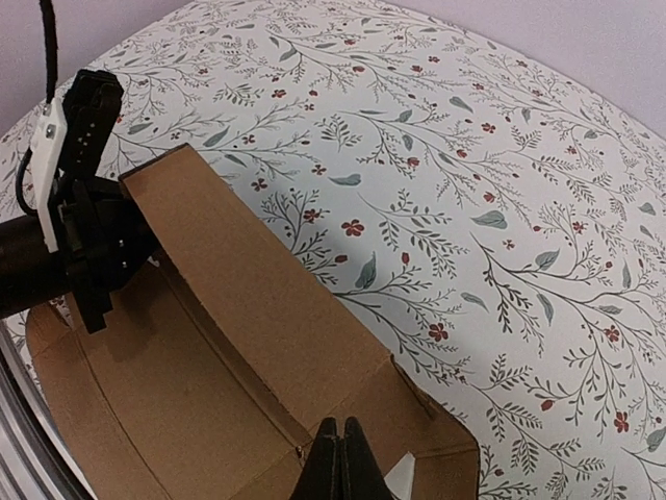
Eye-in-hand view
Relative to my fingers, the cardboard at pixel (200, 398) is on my left.
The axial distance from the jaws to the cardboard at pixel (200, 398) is 0.084 m.
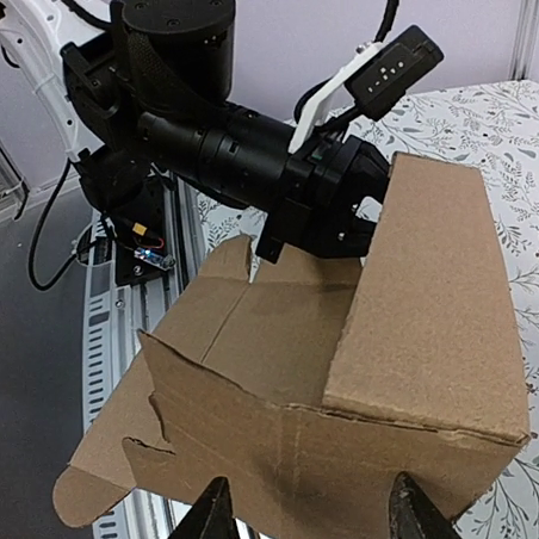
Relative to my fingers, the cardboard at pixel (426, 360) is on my right.
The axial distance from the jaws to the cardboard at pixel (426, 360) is 0.016 m.
